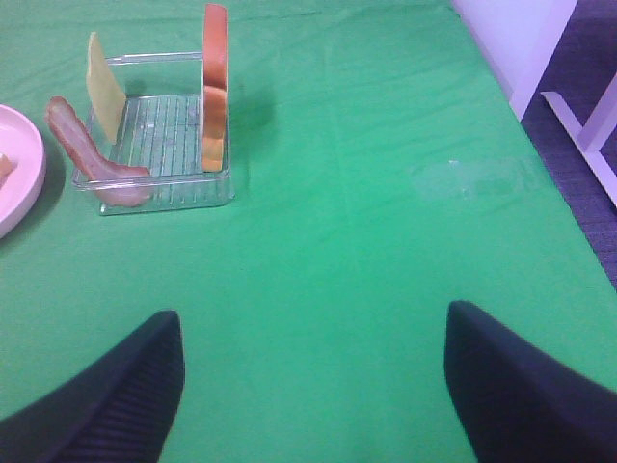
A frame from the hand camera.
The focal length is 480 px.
How far does point column 165, row 39 lie from the point of view of this shot? Tell me briefly. -> Somewhere near 24.4 inches.
what is distance between point column 492, row 130 and point column 474, row 395
Tell me briefly. -> approx 18.3 inches
Estimate depth: point column 485, row 402. Answer in a sentence. -> The depth is 3.9 inches.
Do you think point column 566, row 421 or point column 7, row 44 is closer to the camera? Tell me briefly. -> Going with point column 566, row 421.
Which lies at the greater depth: point column 546, row 56 or point column 474, row 395? Answer in a sentence. -> Point column 546, row 56 is further.
From the camera's point of view, is point column 492, row 130 more than 40 inches away? (yes/no) -> no
